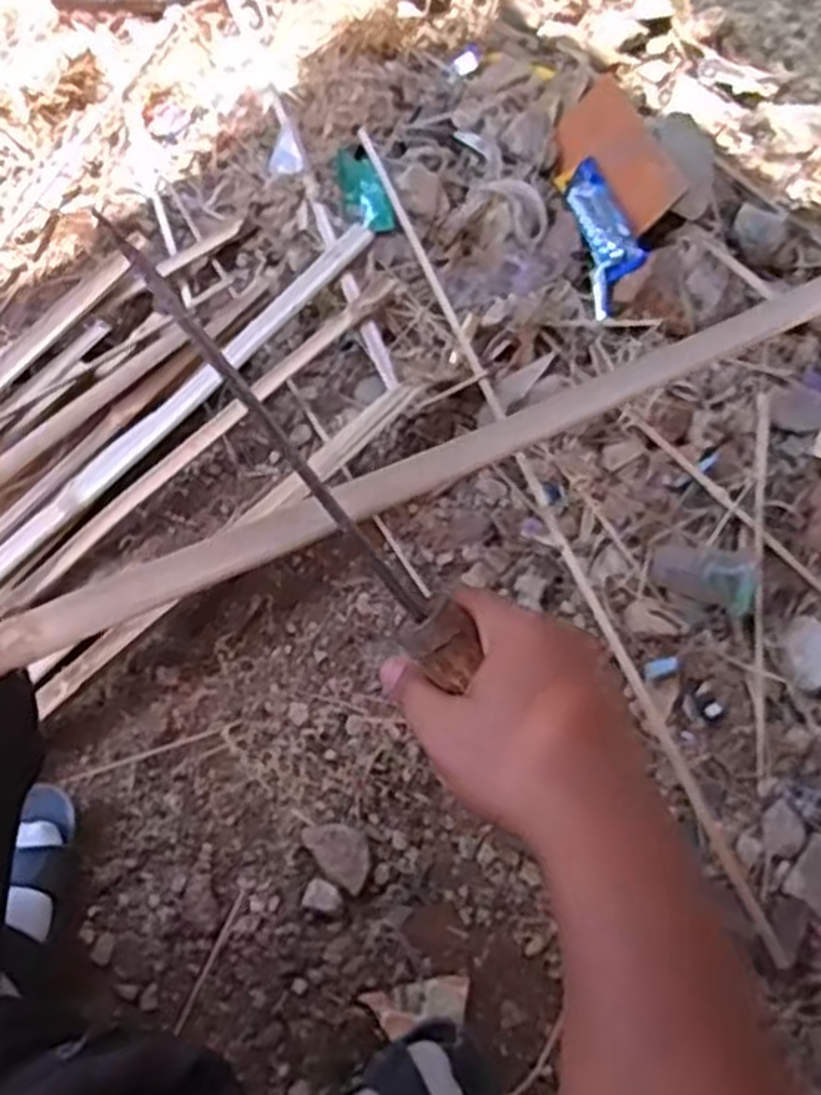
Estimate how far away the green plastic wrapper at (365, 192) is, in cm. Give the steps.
Endpoints: (343, 149), (381, 234)
Actual span ≈ 10.6 cm
Span in the image = √((381 − 343)² + (234 − 149)²) = 93 px
Focal length ≈ 950 px
Distance = focal length × actual span / span in the image = 950 × 10.6 / 93 = 108.3 cm
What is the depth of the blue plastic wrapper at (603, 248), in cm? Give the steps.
Endpoints: (574, 171), (610, 314)
Actual span ≈ 16.0 cm
Span in the image = √((610 − 574)² + (314 − 171)²) = 147 px
Distance = focal length × actual span / span in the image = 950 × 16.0 / 147 = 103.4 cm
